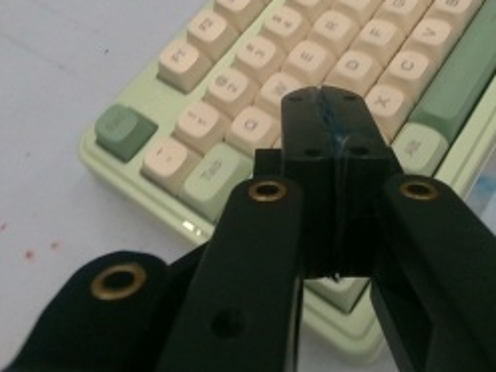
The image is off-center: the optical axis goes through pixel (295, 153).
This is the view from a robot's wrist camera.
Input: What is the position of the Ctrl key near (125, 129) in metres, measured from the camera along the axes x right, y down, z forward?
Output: (-0.066, -0.009, 0.170)
